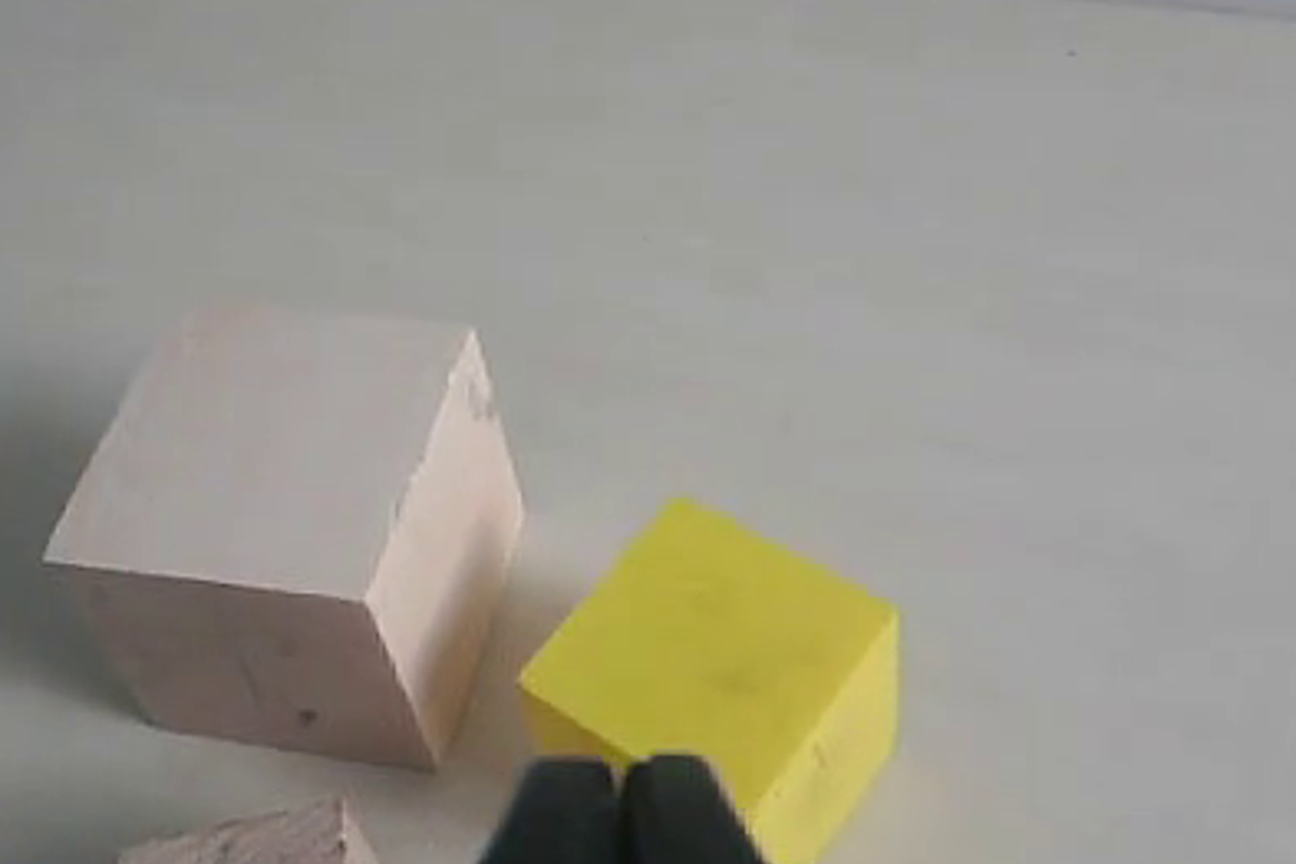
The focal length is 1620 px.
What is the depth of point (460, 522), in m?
0.399
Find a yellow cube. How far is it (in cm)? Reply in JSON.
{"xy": [723, 648], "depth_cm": 34.9}
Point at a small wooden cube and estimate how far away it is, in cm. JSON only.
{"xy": [291, 522], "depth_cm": 35.8}
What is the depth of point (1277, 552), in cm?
41.7
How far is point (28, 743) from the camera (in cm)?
42.5
